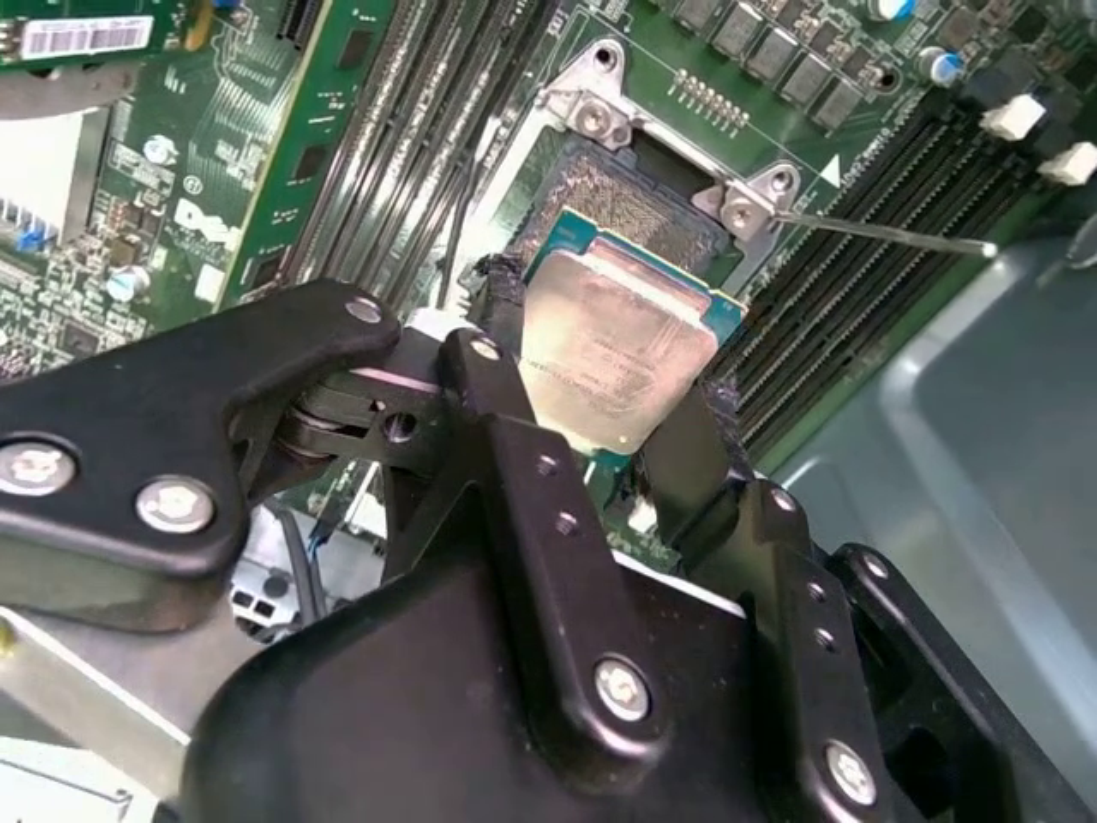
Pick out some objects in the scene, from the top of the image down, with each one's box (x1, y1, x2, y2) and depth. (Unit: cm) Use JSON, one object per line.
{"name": "green motherboard", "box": [0, 0, 1097, 468], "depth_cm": 18.5}
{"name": "green RAM module", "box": [221, 0, 393, 307], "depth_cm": 14.8}
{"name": "metal CPU socket", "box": [507, 139, 728, 273], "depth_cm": 17.9}
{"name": "metal CPU socket", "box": [521, 213, 740, 454], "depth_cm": 14.4}

